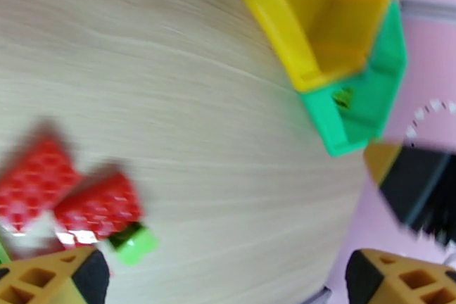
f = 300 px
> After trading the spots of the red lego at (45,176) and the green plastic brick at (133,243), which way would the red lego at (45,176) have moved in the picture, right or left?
right
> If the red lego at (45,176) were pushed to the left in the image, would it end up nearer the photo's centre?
no
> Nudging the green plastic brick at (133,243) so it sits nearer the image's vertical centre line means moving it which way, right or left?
right
